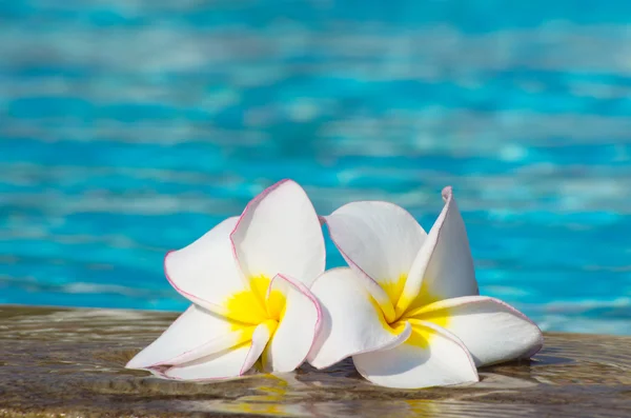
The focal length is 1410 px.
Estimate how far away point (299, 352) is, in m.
0.437
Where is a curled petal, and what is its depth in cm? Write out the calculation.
Position in the image: (420, 361)
Opposite edges: (355, 366), (470, 356)
Size in the image = sqrt((470 - 355)^2 + (366 - 356)^2) = 115 px
True size: about 3.6 cm
Distance = focal length * true size / size in the image = 1410 * 3.6 / 115 = 44.1 cm
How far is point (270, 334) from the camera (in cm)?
45.2
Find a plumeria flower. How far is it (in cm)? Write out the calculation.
Position in the image: (412, 301)
Opposite edges: (324, 219), (528, 356)
Size in the image = sqrt((528 - 324)^2 + (356 - 219)^2) = 246 px
True size: about 7.9 cm
Distance = focal length * true size / size in the image = 1410 * 7.9 / 246 = 45.3 cm
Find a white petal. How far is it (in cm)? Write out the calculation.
Position in the image: (487, 327)
Opposite edges: (425, 306), (541, 346)
Size in the image = sqrt((541 - 425)^2 + (346 - 306)^2) = 123 px
True size: about 4.0 cm
Distance = focal length * true size / size in the image = 1410 * 4.0 / 123 = 45.9 cm
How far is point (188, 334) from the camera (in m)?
0.471
